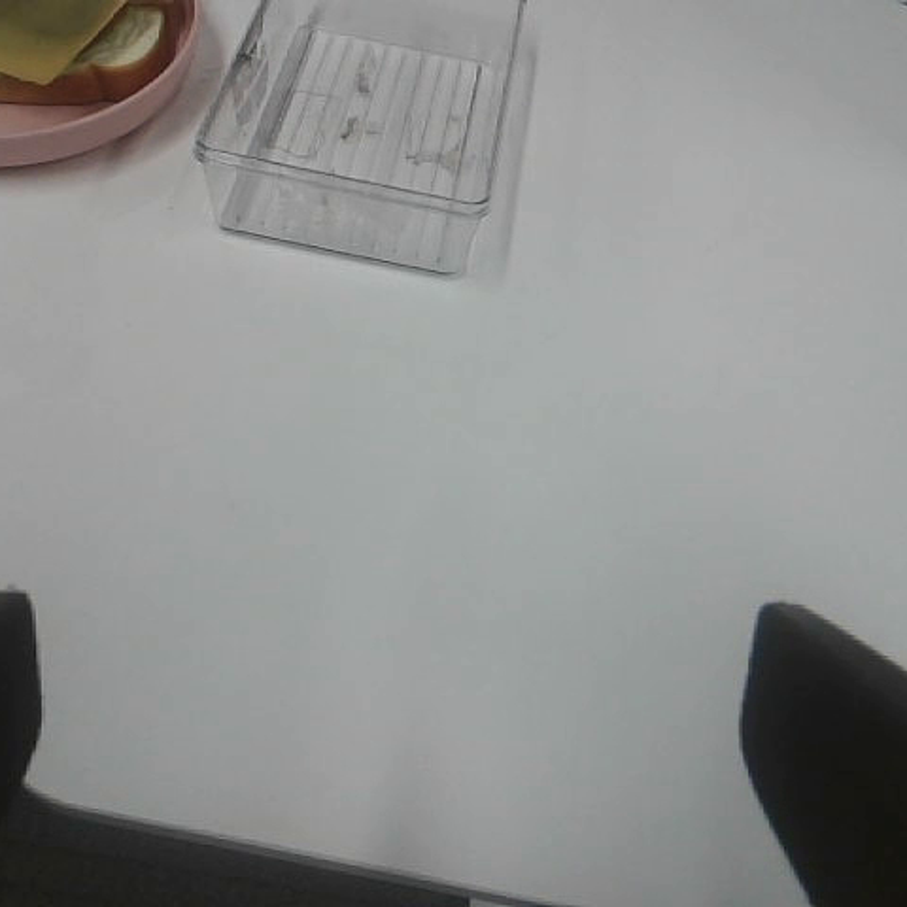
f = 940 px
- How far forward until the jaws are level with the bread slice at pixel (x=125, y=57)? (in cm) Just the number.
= 40.9
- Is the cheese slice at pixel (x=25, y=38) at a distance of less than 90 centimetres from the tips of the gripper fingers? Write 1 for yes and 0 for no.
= 1
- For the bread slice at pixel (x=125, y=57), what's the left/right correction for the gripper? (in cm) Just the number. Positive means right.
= -12.9
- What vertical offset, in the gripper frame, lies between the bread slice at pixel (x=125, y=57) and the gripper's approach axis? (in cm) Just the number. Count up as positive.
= 7.2
